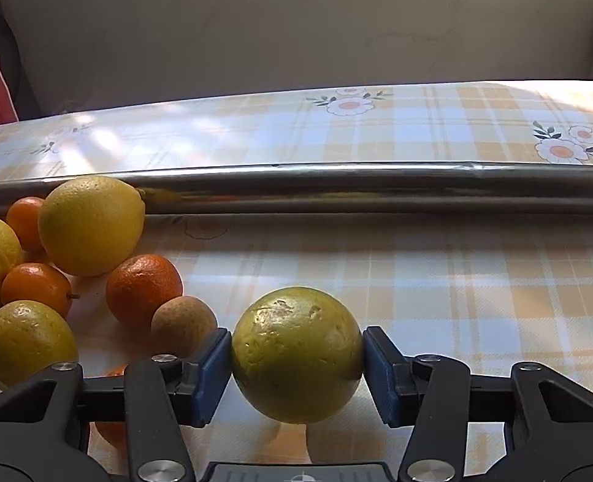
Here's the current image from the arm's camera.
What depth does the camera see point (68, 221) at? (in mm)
218 mm

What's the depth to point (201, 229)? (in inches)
10.6 in

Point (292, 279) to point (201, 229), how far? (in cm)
7.3 cm

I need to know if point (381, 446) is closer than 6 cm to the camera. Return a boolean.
false

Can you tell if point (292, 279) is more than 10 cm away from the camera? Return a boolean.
true

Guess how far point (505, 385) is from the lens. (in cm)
8.7 cm

